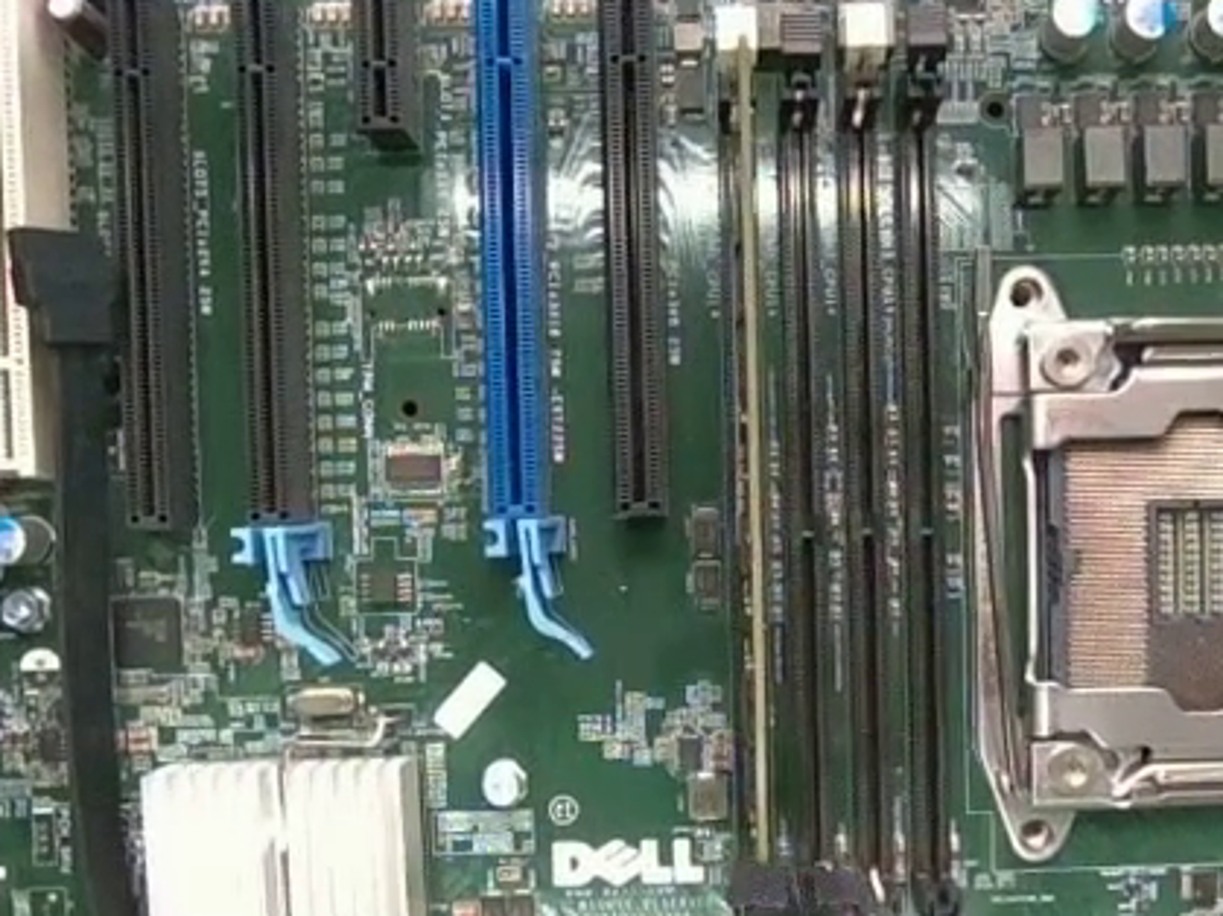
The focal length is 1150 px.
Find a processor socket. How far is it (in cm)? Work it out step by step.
Location: (1189, 538)
Endpoints: (1183, 319), (1201, 802)
Apparent span = sqrt((1201 - 1183)^2 + (802 - 319)^2) = 483 px
True span ≈ 8.3 cm
Depth = focal length * true span / apparent span = 1150 * 8.3 / 483 = 19.8 cm
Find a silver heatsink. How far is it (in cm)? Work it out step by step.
Location: (287, 891)
Endpoints: (146, 892), (423, 877)
Apparent span = sqrt((423 - 146)^2 + (892 - 877)^2) = 277 px
True span ≈ 4.5 cm
Depth = focal length * true span / apparent span = 1150 * 4.5 / 277 = 18.7 cm
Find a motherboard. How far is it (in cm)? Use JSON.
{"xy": [812, 459], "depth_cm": 19.8}
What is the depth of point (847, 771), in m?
0.198
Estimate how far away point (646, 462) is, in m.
0.195
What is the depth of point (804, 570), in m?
0.198
